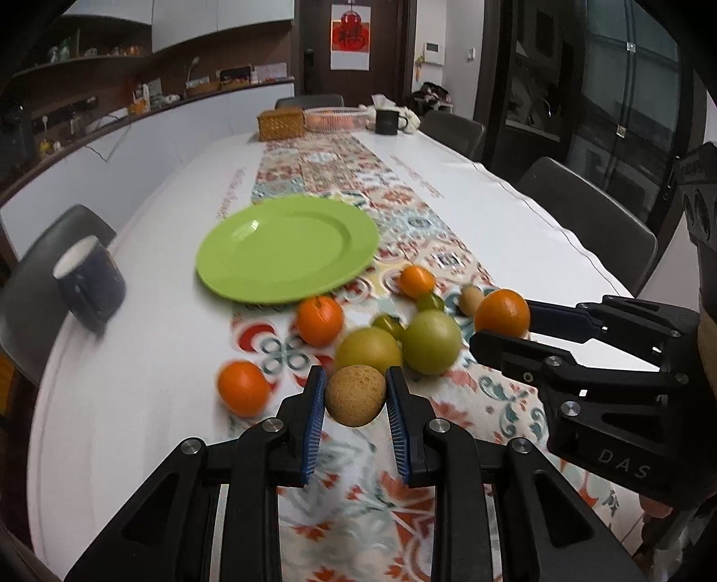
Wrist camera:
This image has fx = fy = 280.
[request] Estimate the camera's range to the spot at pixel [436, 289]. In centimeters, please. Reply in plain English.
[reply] Approximately 28.8 centimeters.
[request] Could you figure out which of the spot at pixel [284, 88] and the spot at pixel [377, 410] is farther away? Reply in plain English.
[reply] The more distant is the spot at pixel [284, 88].
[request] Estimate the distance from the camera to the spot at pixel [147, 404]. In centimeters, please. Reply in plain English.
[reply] Around 18.0 centimeters.
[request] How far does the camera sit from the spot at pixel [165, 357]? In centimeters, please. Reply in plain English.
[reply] Depth: 21.6 centimeters.
